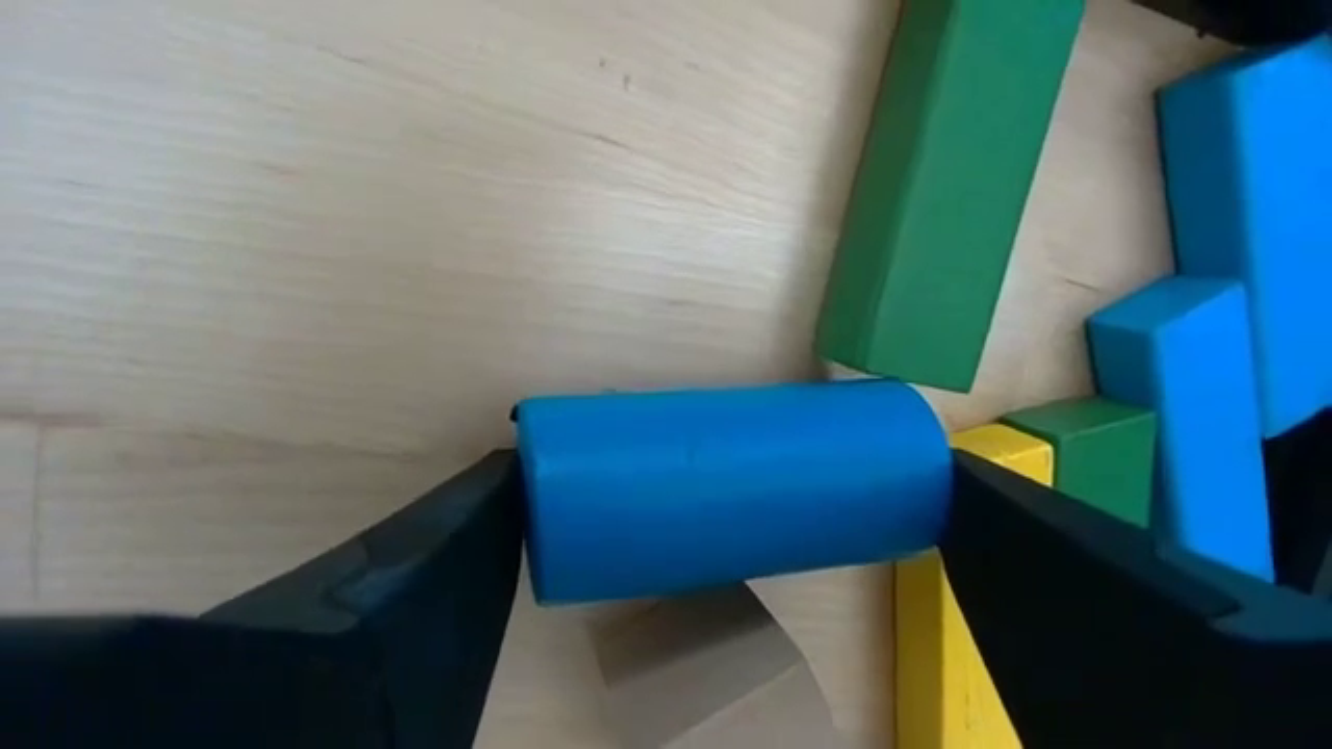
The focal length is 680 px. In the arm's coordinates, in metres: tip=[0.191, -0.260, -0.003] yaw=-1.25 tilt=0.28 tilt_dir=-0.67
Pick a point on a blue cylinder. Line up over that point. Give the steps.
Blue cylinder: at (704, 487)
Spot straight below the gripper: (727, 483)
Gap right in the picture ≈ -0.009 m
Gap up in the picture ≈ 0.006 m
Picture right, in the arm's axes = (cos(yaw), sin(yaw)) = (cos(-1.25), sin(-1.25)) = (0.315, -0.949)
Picture up, in the arm's axes = (-sin(yaw), cos(yaw)) = (0.949, 0.315)
Move = gap right × picture right + gap up × picture up = -0.009 × (0.315, -0.949) + 0.006 × (0.949, 0.315) = (0.003, 0.010) m
Target = tip + move = (0.191, -0.260) + (0.003, 0.010) = (0.194, -0.250) m
Length of the move = √(0.003² + 0.010²) = 0.010 m
Already lined up (within 0.02 m)? 0.010 < 0.02, so yes
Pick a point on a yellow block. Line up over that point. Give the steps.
Yellow block: at (950, 708)
Spot straight below the gripper: (727, 483)
Gap right in the picture ≈ 0.042 m
Gap up in the picture ≈ -0.047 m
Picture right, in the arm's axes = (cos(yaw), sin(yaw)) = (cos(-1.25), sin(-1.25)) = (0.315, -0.949)
Picture up, in the arm's axes = (-sin(yaw), cos(yaw)) = (0.949, 0.315)
Move = gap right × picture right + gap up × picture up = 0.042 × (0.315, -0.949) + (-0.047) × (0.949, 0.315) = (-0.031, -0.055) m
Target = tip + move = (0.191, -0.260) + (-0.031, -0.055) = (0.160, -0.315) m
Length of the move = √((-0.031)² + (-0.055)²) = 0.063 m
Already lined up (within 0.02 m)? 0.063 ≥ 0.02, so no
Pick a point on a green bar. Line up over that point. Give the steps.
Green bar: at (979, 59)
Spot straight below the gripper: (727, 483)
Gap right in the picture ≈ 0.037 m
Gap up in the picture ≈ 0.066 m
Picture right, in the arm's axes = (cos(yaw), sin(yaw)) = (cos(-1.25), sin(-1.25)) = (0.315, -0.949)
Picture up, in the arm's axes = (-sin(yaw), cos(yaw)) = (0.949, 0.315)
Move = gap right × picture right + gap up × picture up = 0.037 × (0.315, -0.949) + 0.066 × (0.949, 0.315) = (0.074, -0.014) m
Target = tip + move = (0.191, -0.260) + (0.074, -0.014) = (0.265, -0.274) m
Length of the move = √(0.074² + (-0.014)²) = 0.075 m
Already lined up (within 0.02 m)? 0.075 ≥ 0.02, so no
